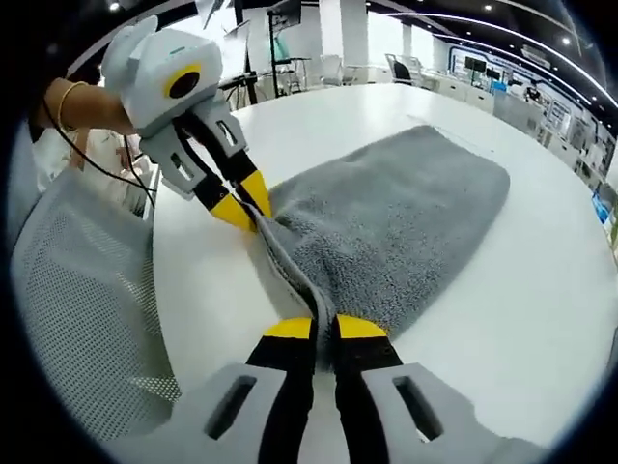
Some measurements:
farther from viewpoint the spot at (472, 217) vs the spot at (435, 83) = The spot at (435, 83).
proximity winner the spot at (317, 307) vs the spot at (310, 260) = The spot at (317, 307).
distance camera to the spot at (354, 288) = 133 mm.
